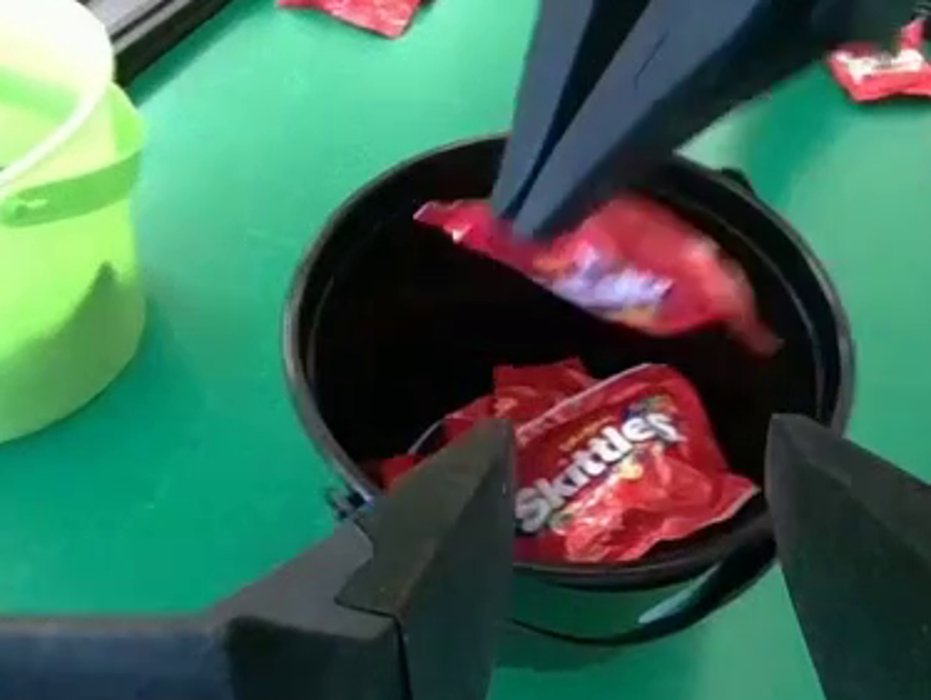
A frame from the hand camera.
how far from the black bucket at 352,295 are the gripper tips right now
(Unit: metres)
0.144
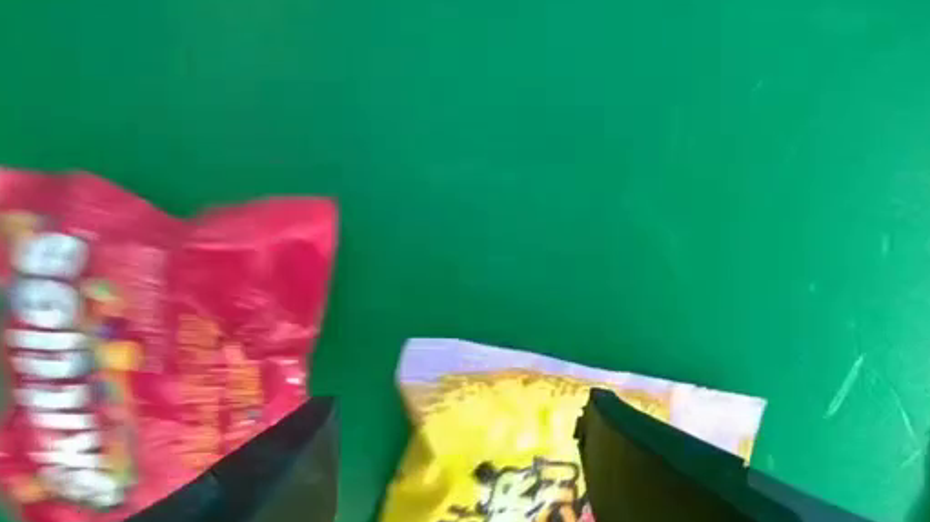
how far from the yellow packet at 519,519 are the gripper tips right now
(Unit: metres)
0.031
